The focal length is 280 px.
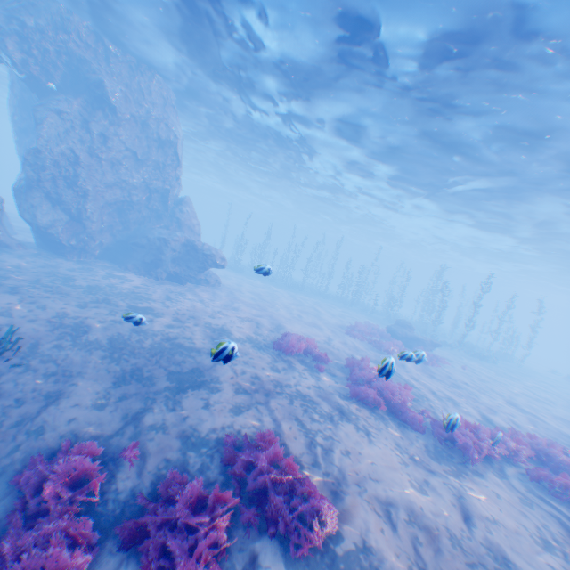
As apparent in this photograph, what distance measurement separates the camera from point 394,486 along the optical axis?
20.2 ft

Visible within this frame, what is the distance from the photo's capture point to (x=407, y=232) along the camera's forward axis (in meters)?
44.3

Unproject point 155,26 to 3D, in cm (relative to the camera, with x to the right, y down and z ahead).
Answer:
(-638, -1274, 1403)

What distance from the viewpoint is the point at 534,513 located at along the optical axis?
6.76m

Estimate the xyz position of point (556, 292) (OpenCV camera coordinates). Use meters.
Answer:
(53.53, 1.49, 56.25)

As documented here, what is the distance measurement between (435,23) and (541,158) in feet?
33.2

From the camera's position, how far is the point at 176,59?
16328 mm

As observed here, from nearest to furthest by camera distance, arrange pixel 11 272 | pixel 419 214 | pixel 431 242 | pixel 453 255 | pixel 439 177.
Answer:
1. pixel 11 272
2. pixel 439 177
3. pixel 419 214
4. pixel 431 242
5. pixel 453 255

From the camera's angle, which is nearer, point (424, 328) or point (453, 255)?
point (424, 328)

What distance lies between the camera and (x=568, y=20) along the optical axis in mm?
8070

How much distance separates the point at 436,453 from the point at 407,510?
10.1 ft

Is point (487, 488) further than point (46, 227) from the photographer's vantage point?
No

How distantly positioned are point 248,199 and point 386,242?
3152 centimetres

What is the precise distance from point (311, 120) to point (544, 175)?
14.0 m

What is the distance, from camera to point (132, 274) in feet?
57.0

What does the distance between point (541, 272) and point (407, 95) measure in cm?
4358

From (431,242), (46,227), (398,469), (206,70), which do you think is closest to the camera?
(398,469)

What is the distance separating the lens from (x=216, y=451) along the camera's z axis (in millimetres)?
6074

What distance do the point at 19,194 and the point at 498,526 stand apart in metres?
22.5

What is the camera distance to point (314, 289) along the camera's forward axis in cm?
4131

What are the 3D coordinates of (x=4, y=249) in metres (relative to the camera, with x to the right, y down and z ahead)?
(-14.01, -1.76, 14.26)

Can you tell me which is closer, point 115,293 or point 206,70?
point 115,293

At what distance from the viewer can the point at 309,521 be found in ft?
14.9
